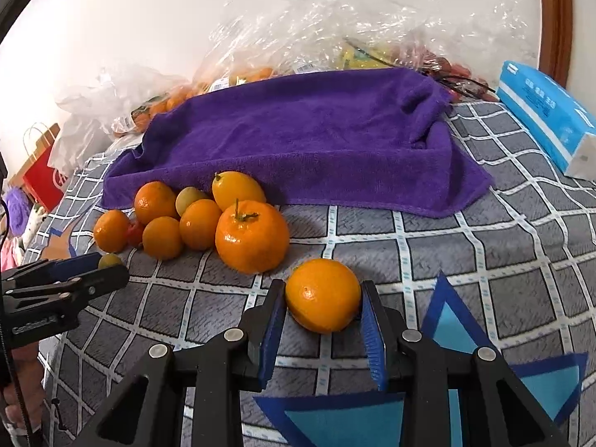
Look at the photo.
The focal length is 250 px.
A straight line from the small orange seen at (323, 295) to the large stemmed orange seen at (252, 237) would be 2.0 inches long.
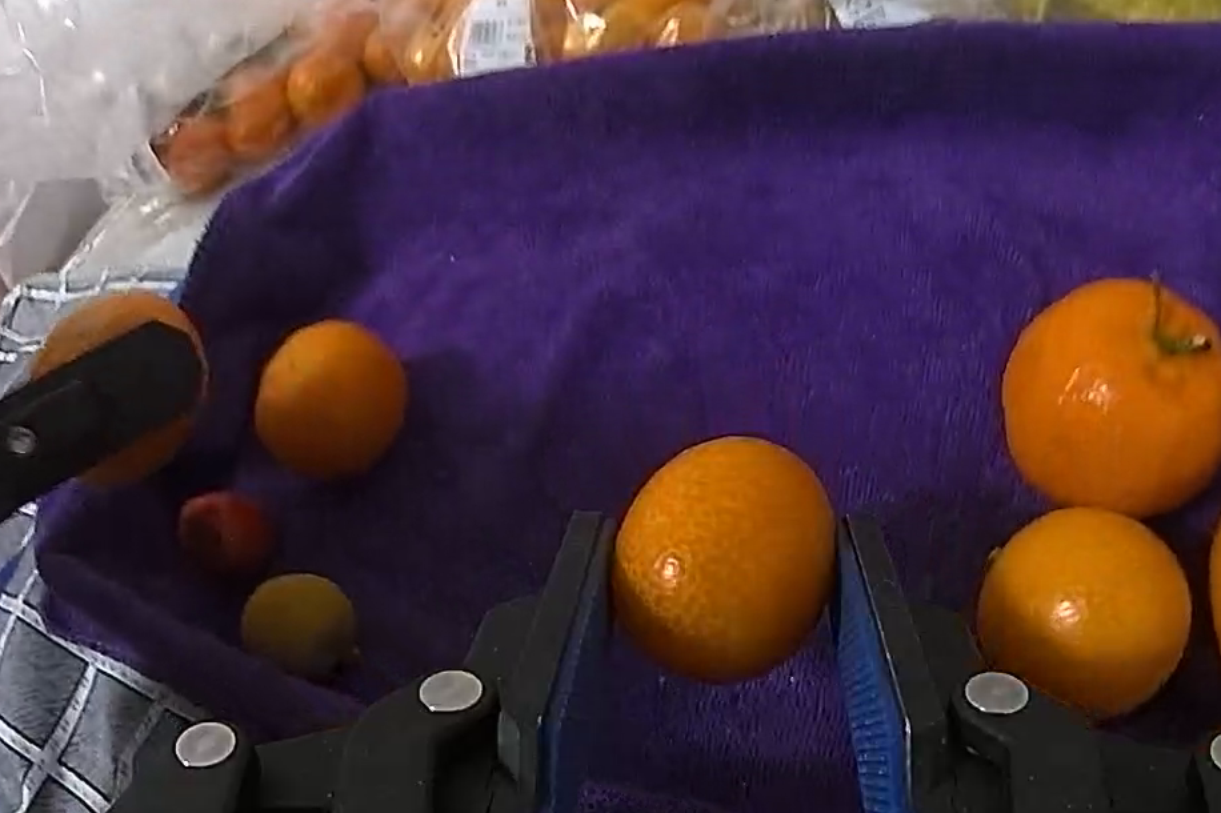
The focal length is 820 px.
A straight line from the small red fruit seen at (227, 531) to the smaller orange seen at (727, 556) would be 5.4 inches long.
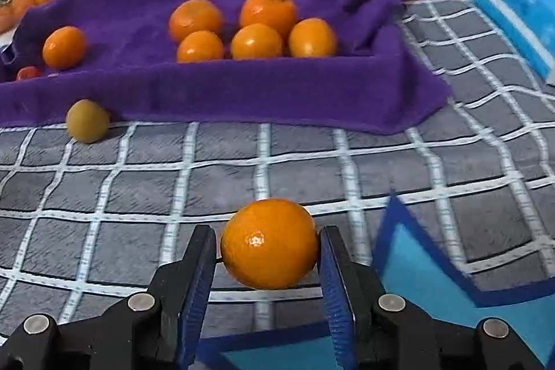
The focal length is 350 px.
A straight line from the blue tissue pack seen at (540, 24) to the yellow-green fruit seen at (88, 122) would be 13.1 inches long.
